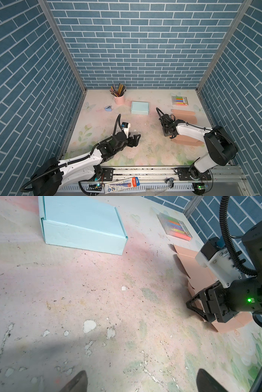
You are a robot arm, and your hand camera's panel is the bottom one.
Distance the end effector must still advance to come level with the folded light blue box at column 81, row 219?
21.5cm
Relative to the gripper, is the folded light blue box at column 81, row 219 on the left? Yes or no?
Yes
